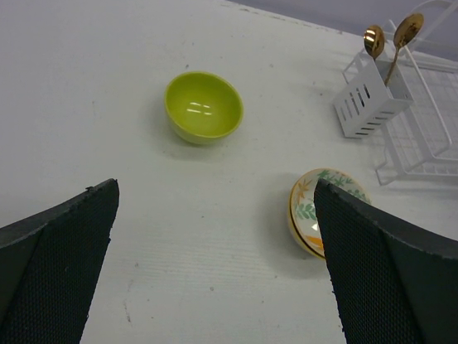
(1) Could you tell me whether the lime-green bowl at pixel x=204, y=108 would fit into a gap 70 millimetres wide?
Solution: nope
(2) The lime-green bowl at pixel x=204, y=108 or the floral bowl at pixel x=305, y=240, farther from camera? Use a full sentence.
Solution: Between the lime-green bowl at pixel x=204, y=108 and the floral bowl at pixel x=305, y=240, the one lying at greater depth is the lime-green bowl.
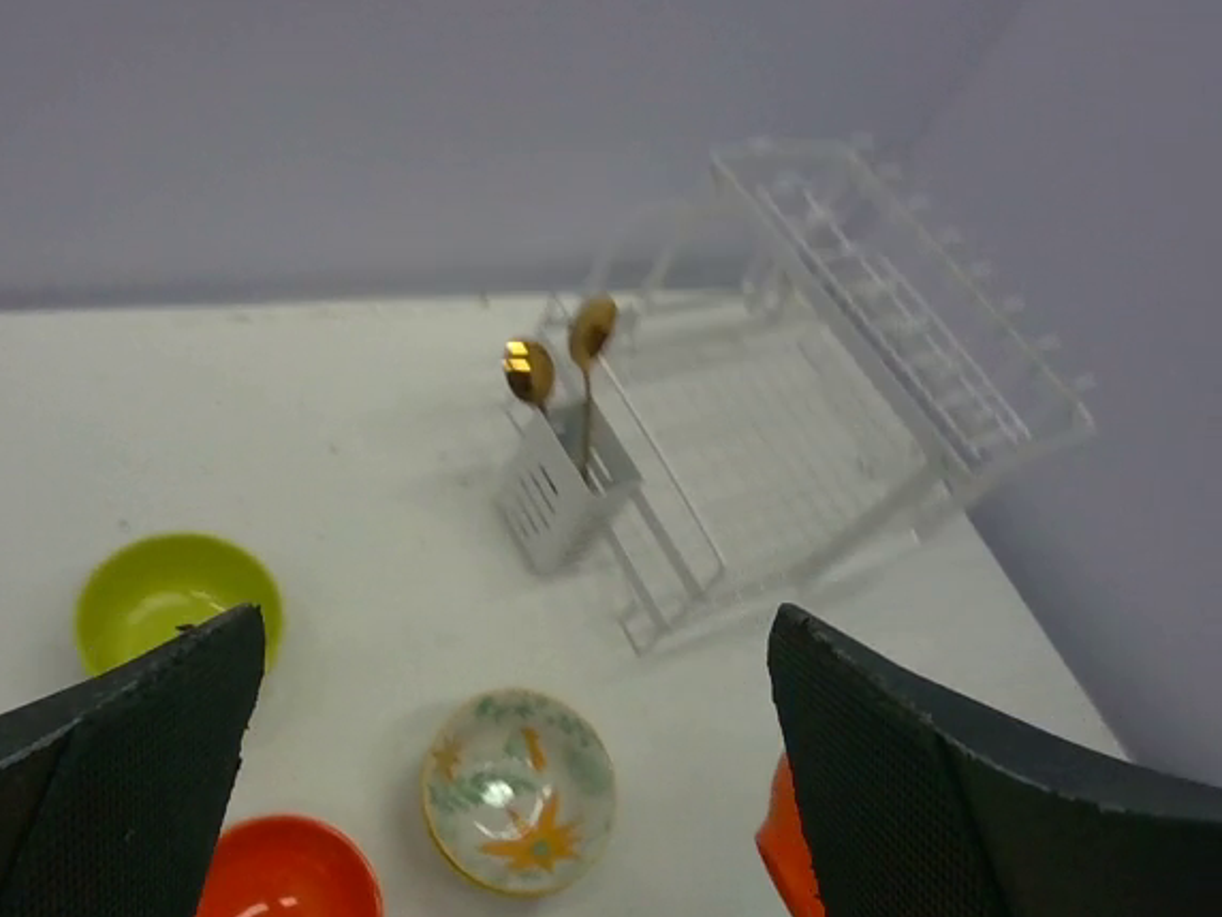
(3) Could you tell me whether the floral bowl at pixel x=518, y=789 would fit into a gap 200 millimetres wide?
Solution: yep
